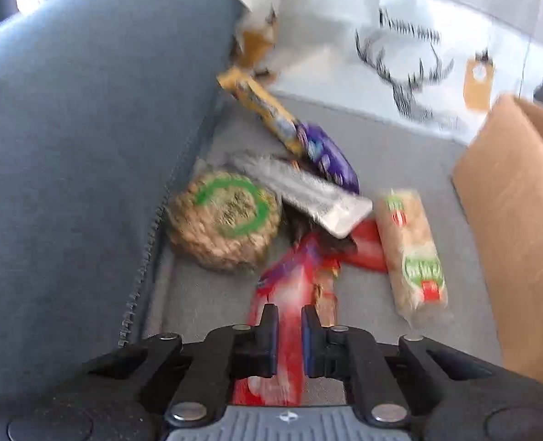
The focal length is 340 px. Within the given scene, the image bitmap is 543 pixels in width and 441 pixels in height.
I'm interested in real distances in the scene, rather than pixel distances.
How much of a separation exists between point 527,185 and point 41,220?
0.34 meters

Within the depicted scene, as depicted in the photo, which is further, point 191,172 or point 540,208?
point 191,172

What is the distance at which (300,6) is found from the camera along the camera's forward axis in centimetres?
45.0

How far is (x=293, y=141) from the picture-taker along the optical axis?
347 mm

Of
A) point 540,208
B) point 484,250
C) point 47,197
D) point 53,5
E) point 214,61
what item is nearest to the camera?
point 47,197

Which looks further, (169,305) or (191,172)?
(191,172)

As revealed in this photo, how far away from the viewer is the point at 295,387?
13.7 cm

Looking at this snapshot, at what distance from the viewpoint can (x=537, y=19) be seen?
41.1cm

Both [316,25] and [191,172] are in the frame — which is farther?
[316,25]

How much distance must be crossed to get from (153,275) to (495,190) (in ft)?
1.05

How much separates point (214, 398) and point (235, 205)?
20.7cm

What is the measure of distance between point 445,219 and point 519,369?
17.4cm

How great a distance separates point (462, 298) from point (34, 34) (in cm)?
38.3

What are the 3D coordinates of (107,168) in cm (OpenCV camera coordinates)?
(-7.9, -2.5, 15.0)

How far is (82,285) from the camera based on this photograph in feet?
0.42

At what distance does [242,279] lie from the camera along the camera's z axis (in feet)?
0.83

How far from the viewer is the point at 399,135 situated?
408 millimetres

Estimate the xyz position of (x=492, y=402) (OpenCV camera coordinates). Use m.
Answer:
(0.046, 0.038, 0.052)

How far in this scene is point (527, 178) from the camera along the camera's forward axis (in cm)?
23.9

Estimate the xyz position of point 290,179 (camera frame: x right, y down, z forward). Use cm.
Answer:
(1.6, -3.5, 29.0)

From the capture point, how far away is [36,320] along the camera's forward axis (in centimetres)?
9.9

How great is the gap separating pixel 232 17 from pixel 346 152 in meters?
0.22

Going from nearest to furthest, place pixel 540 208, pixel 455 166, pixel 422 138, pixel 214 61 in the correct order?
pixel 540 208 → pixel 214 61 → pixel 455 166 → pixel 422 138
